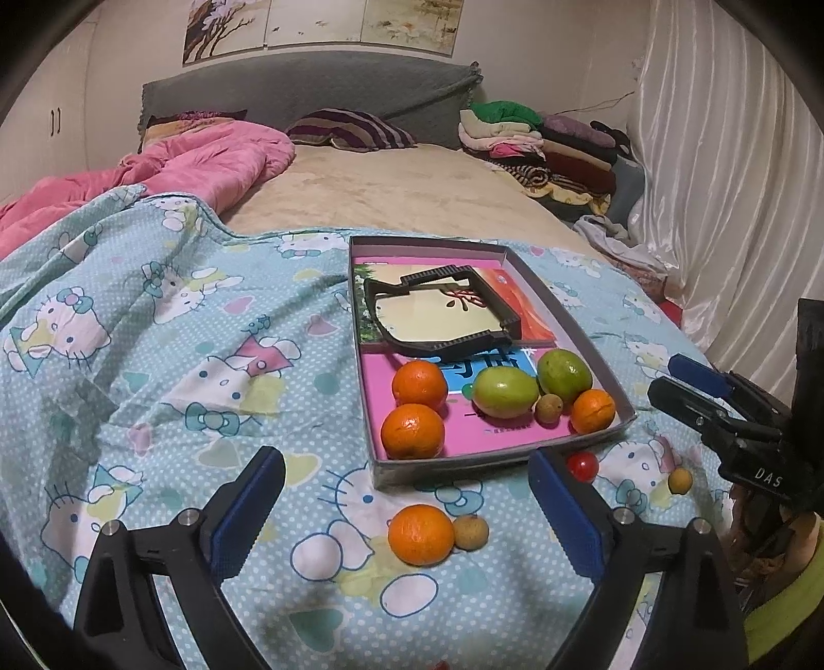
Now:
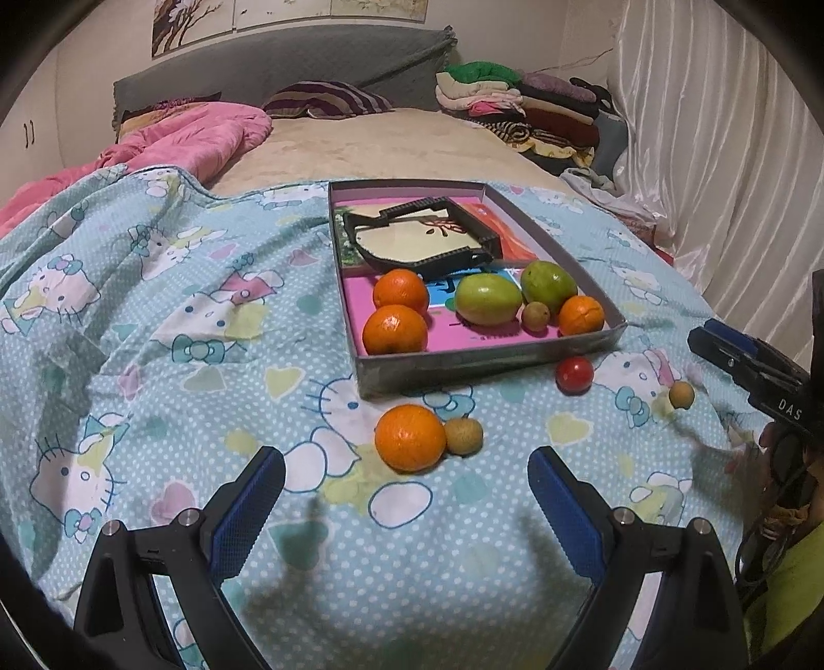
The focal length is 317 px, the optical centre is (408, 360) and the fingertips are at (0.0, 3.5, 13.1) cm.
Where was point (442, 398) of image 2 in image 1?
[453, 493]
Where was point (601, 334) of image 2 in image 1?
[611, 429]
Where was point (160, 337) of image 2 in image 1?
[173, 401]
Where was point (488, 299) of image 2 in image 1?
[505, 397]
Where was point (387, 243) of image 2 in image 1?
[406, 313]
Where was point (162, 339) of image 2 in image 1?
[175, 404]
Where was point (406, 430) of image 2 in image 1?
[419, 534]
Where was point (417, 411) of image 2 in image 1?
[430, 512]
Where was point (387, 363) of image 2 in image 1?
[403, 466]
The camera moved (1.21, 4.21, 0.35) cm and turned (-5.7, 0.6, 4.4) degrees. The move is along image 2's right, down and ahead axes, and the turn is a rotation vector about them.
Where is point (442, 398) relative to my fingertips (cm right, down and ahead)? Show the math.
In image 1: (453, 493)
Lens distortion: too large to triangulate
Depth by eye ≈ 20.0 cm
Right of the camera = (x - centre x) * depth / focal length = (442 - 408) * 20.0 / 317 = 2.1 cm
Down from the camera = (y - centre y) * depth / focal length = (398 - 360) * 20.0 / 317 = 2.4 cm
From the fingertips = (right, down, depth) - fingertips = (2.1, 2.4, 20.0) - (0.0, 3.5, 13.1) = (2.1, -1.1, 6.9) cm
Between the fingers? no
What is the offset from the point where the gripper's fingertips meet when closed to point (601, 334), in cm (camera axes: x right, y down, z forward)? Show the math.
In image 1: (611, 429)
Lens distortion: too large to triangulate
Depth by eye ≈ 21.1 cm
Right of the camera ≈ 14.8 cm
Down from the camera ≈ -2.0 cm
From the fingertips = (right, down, depth) - fingertips = (14.8, -2.0, 21.1) - (0.0, 3.5, 13.1) = (14.8, -5.5, 8.0) cm
Between the fingers? no
